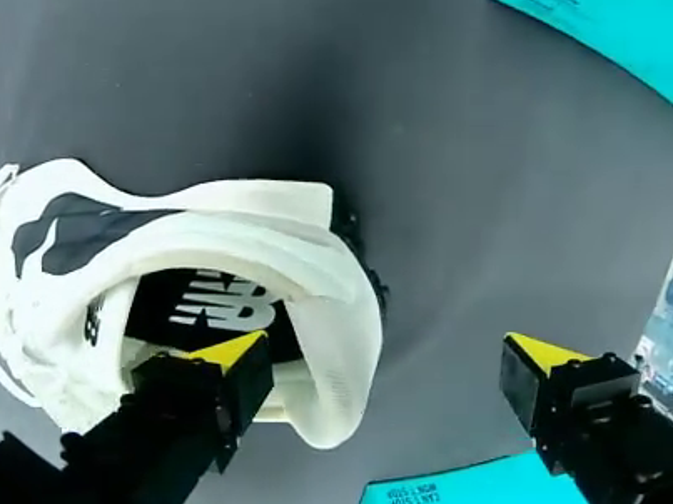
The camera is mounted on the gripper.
Looking at this photo, what's the depth of the dark insole at (204,299)? (in cm)
Answer: 16.2 cm.
Looking at this photo, what's the depth of the spot at pixel (406,79)? (in cm)
Answer: 17.1 cm.
Looking at this photo, what's the depth of the spot at pixel (603,276)? (in cm)
Answer: 24.8 cm.
Looking at this photo, what's the depth of the spot at pixel (246,52)? (in cm)
Answer: 15.6 cm.
Looking at this photo, what's the depth of the spot at pixel (263,146)? (in cm)
Answer: 17.5 cm.
Looking at this photo, what's the depth of the spot at pixel (418,107)? (in cm)
Answer: 17.8 cm.
does the spot at pixel (556,186) sit closer to the lens than the spot at pixel (488,65) does
Answer: No.
